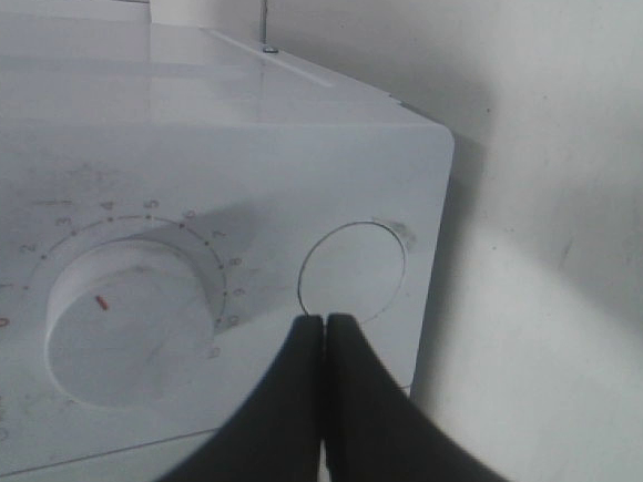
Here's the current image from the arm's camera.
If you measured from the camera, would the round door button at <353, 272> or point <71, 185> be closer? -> point <71, 185>
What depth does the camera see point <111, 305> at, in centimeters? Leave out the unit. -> 12.3
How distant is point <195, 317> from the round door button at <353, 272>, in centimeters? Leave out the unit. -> 5.2
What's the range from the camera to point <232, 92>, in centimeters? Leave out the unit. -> 17.2
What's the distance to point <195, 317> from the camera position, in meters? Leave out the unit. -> 0.132
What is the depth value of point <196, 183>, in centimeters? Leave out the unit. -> 13.6
